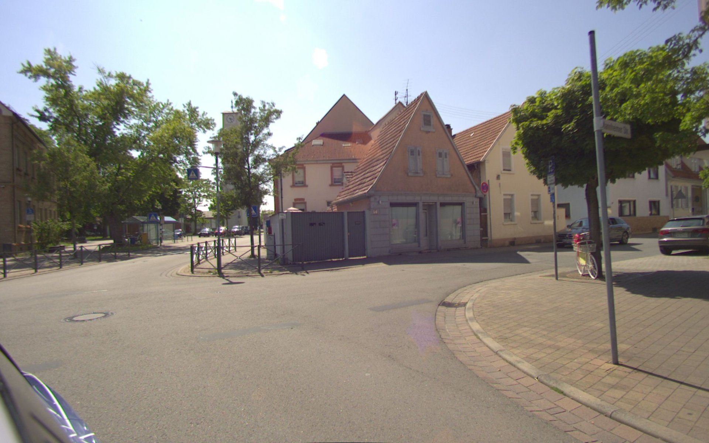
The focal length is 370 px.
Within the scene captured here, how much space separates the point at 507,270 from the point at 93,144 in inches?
1282

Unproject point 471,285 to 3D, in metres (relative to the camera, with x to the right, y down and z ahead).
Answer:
(3.07, 1.58, 9.23)

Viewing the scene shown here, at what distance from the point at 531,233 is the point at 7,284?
24063mm

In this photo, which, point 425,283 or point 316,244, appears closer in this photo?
point 425,283

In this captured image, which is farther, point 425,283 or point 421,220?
point 421,220

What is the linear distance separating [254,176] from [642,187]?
2878 centimetres

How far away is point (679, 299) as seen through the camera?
618 centimetres

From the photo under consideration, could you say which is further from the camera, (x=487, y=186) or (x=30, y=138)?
(x=30, y=138)

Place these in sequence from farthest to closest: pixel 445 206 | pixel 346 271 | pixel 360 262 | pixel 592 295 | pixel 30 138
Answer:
pixel 30 138 → pixel 445 206 → pixel 360 262 → pixel 346 271 → pixel 592 295

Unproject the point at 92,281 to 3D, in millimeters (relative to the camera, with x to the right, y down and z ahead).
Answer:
(-8445, 1963, 12153)

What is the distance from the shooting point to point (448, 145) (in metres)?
18.4

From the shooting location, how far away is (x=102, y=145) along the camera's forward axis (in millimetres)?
28882

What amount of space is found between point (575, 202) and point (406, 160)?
18.7m

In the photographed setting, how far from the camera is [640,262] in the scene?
11.6 m

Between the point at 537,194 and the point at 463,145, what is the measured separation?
5.46 metres

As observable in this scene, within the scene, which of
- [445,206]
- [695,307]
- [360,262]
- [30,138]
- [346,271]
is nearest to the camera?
[695,307]

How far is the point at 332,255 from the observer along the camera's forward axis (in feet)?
50.0

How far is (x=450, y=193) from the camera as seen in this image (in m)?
18.4

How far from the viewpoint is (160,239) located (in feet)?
146

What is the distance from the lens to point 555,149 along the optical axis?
8.96 metres

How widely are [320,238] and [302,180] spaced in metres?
19.4

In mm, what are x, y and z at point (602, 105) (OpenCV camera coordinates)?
(2691, -1183, 3917)

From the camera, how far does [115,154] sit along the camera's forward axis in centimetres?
2764
